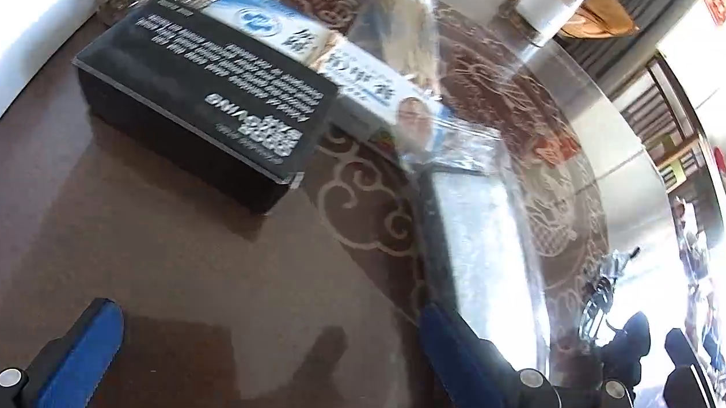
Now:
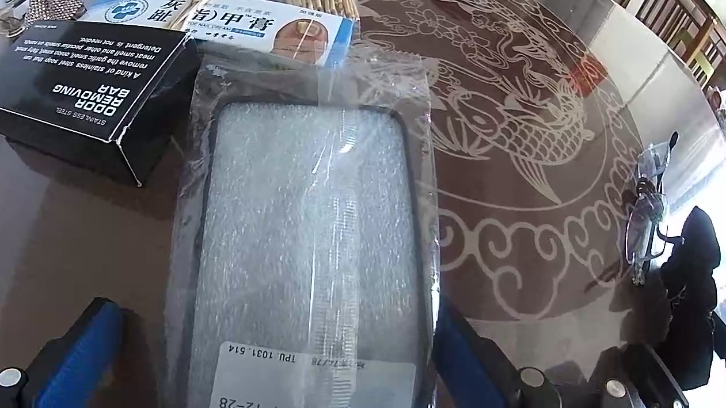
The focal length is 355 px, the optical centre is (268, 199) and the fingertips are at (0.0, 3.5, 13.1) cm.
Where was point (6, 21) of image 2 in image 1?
out of view
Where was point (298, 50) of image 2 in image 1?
[414, 130]
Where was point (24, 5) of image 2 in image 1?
out of view
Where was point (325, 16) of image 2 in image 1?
[430, 100]
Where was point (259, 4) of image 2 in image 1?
[381, 68]
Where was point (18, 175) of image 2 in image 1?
[89, 156]
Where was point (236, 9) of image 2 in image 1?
[363, 66]
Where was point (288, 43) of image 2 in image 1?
[407, 120]
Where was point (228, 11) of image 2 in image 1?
[357, 66]
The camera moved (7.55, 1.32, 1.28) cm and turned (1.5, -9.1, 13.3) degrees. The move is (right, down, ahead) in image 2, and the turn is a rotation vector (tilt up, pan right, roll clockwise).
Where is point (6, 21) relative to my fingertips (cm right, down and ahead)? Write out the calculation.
Match in image 1: out of view, so can't triangulate
Depth by eye ≈ 15.0 cm
Right of the camera ≈ -15.8 cm
Down from the camera ≈ -10.8 cm
From the fingertips = (right, down, depth) − fingertips = (-15.8, -10.8, 15.0) − (0.0, 3.5, 13.1) = (-15.8, -14.3, 1.9) cm
If I closed now, would that point be between the fingertips? no
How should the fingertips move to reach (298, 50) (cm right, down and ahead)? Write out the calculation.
Match in image 1: (414, 130)
Lens distortion: small
Corrected for the turn = (414, 130) rotated by (-1.5, 9.1, -13.3) degrees = (462, 94)
Parallax in x = 462 − 298 = 164 px
Pixels from centre = 462 − 268 = 194 px
Depth = (focal length × move right − pixels from centre × move ahead) ÷ parallax = (355 × 7.55 − 194 × 1.28) ÷ 164 = (2680.25 − 248.32) ÷ 164 = 2431.93 ÷ 164 = 14.8 cm
Right of the camera ≈ 1.3 cm
Down from the camera ≈ -6.7 cm
From the fingertips = (right, down, depth) − fingertips = (1.3, -6.7, 14.8) − (0.0, 3.5, 13.1) = (1.3, -10.2, 1.7) cm
If I closed now, would that point be between the fingertips? no
